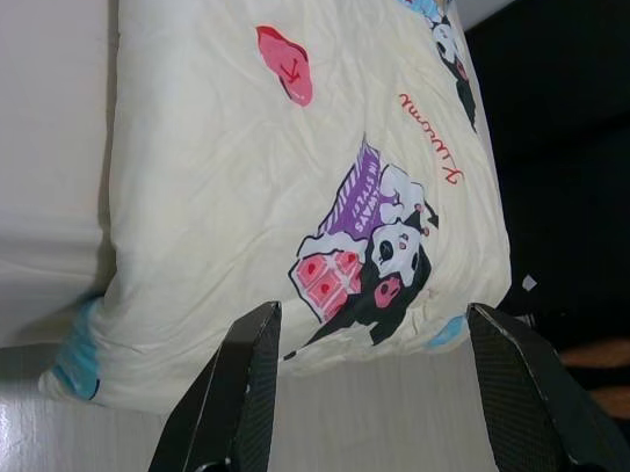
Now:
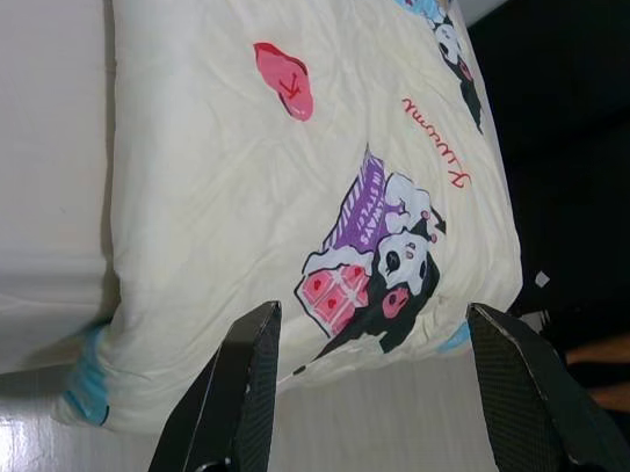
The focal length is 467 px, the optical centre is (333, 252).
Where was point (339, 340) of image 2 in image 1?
[331, 327]
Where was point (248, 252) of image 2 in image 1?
[245, 230]
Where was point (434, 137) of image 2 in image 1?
[429, 133]
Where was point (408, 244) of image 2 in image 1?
[402, 235]
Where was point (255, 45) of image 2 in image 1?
[258, 28]
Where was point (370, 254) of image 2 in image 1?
[364, 242]
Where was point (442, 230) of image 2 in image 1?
[435, 224]
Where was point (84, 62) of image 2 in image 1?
[87, 32]
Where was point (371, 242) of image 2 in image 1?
[366, 230]
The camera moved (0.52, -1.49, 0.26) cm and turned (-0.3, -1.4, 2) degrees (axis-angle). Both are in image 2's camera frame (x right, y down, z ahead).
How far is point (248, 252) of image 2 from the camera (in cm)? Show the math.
Match in image 1: (245, 230)
Lens distortion: small
With the camera's turn undone = (245, 230) rotated by (0.3, 1.4, -2) degrees = (256, 231)
Shift in y = 231 - 252 = -21 px
Pixels from centre = 231 - 252 = -21 px
Depth = (focal length × move down - pixels from centre × move ahead) / shift = (467 × (-1.49) - (-21) × 0.26) / (-21) = (-695.83 - (-5.46)) / (-21) = -690.37 / (-21) = 32.9 cm
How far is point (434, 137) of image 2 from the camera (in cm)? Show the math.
Match in image 1: (429, 133)
Lens distortion: small
With the camera's turn undone = (429, 133) rotated by (0.3, 1.4, -2) degrees = (437, 126)
Shift in y = 126 - 137 = -11 px
Pixels from centre = 126 - 252 = -126 px
Depth = (focal length × move down - pixels from centre × move ahead) / shift = (467 × (-1.49) - (-126) × 0.26) / (-11) = (-695.83 - (-32.76)) / (-11) = -663.07 / (-11) = 60.3 cm
